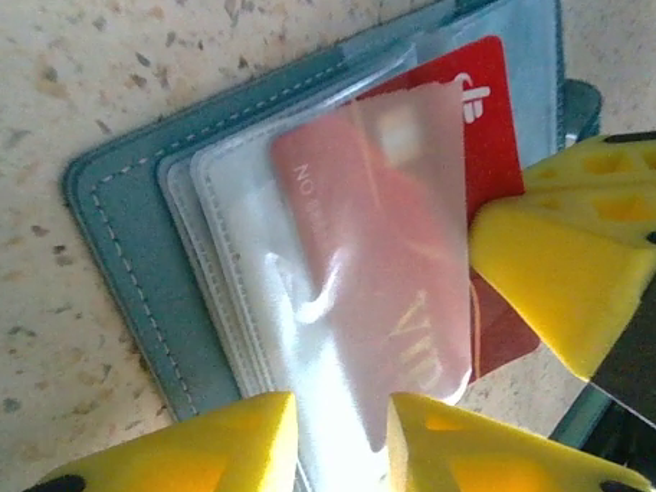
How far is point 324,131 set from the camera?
0.310 feet

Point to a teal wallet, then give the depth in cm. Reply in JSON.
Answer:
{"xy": [130, 232], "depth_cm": 8.7}

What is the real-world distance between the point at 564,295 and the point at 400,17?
7.0cm

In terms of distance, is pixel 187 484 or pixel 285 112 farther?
pixel 285 112

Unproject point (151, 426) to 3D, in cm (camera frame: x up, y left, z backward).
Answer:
(-3.2, 3.2, -10.2)

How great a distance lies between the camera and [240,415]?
0.267 ft

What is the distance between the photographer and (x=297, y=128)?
3.62 inches

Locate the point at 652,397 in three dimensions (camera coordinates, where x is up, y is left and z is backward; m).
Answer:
(-0.032, -0.068, -0.117)

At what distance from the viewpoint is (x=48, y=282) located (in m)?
0.082

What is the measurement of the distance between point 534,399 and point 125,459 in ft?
0.739

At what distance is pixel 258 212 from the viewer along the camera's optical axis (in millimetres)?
93

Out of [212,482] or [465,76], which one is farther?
[465,76]

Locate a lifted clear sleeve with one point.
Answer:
(377, 261)

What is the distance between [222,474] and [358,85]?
66 millimetres

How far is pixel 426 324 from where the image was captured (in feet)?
0.413

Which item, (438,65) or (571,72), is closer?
(438,65)

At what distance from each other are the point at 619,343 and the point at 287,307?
0.219ft

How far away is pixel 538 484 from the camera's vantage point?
67 mm

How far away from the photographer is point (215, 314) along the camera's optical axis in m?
0.100
